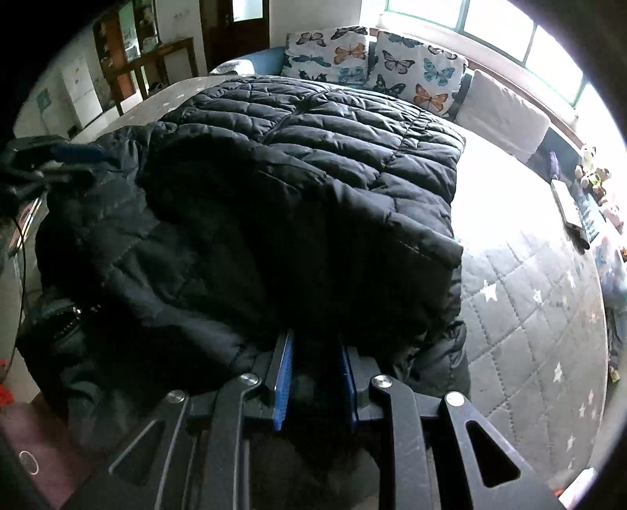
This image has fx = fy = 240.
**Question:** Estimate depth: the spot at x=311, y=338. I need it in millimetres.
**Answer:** I'd say 129 millimetres.

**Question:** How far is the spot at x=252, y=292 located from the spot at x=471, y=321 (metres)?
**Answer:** About 0.175 metres.

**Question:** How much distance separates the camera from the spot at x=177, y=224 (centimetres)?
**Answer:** Approximately 15.2 centimetres.

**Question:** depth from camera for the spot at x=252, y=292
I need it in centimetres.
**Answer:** Depth: 13.8 centimetres.

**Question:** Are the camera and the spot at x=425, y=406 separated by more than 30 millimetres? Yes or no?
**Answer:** yes

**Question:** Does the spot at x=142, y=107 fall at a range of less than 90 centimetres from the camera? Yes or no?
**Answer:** yes

